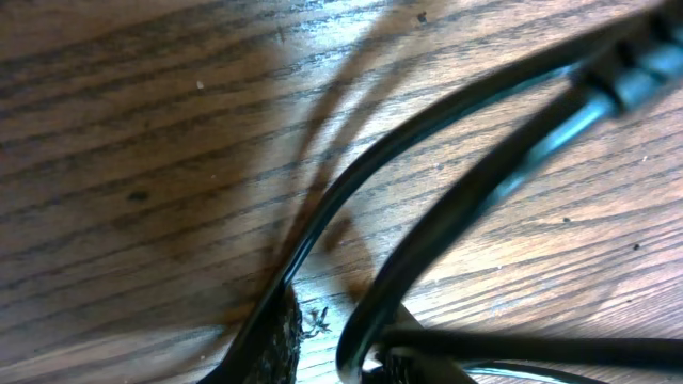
Of the spot at pixel (658,222) and the spot at pixel (91,366), the one sitting further away is the spot at pixel (658,222).
The real-world distance between the spot at pixel (163,304) and the spot at pixel (280,174) is approximately 0.043 m.
A string stretched from the spot at pixel (352,38) to the spot at pixel (91,366) would measure 0.100 m.
The photo places the spot at pixel (280,174) at a depth of 0.081 m.
Seen from the camera, the spot at pixel (475,29) lies at a depth of 0.082 m.
The spot at pixel (257,169) has a depth from the camera of 0.079 m.
The range from the camera to the spot at pixel (352,38) is 0.075 m.
